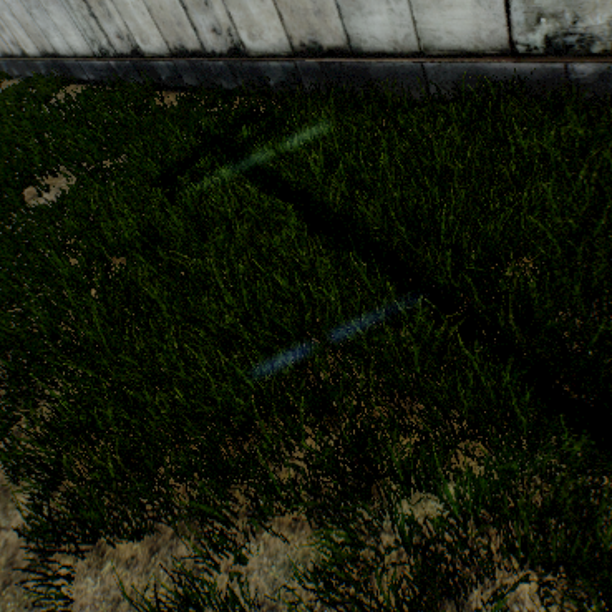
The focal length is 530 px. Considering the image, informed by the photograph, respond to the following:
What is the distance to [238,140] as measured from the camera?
782cm

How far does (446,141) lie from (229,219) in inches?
111

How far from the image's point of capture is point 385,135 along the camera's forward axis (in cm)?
645

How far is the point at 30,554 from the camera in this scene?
495 centimetres

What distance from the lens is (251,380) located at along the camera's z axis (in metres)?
4.77

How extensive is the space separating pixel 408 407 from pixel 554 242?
1.85m

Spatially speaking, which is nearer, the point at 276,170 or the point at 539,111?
the point at 539,111

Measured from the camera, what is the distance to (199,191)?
23.1 feet

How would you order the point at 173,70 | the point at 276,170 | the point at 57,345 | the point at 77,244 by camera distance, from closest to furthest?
1. the point at 57,345
2. the point at 276,170
3. the point at 77,244
4. the point at 173,70

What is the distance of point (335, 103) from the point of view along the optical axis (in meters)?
7.89

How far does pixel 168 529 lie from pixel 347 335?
216 cm

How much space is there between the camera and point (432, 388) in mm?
4393

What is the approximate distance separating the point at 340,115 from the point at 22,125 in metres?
9.61

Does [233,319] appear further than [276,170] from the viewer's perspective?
No

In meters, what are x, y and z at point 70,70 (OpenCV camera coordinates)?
(-6.83, -6.86, 14.39)

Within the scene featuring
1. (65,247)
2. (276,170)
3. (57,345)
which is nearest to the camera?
(57,345)

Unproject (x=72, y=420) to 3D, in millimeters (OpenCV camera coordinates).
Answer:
(-2249, 1050, 5252)

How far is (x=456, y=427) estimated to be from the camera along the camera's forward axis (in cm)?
430

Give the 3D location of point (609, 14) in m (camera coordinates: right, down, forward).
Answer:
(2.99, -2.89, 4.92)

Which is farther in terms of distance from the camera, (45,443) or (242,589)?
(45,443)

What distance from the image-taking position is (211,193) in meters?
7.07

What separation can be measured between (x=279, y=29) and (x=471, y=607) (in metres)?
7.72

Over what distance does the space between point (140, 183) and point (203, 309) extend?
11.7ft
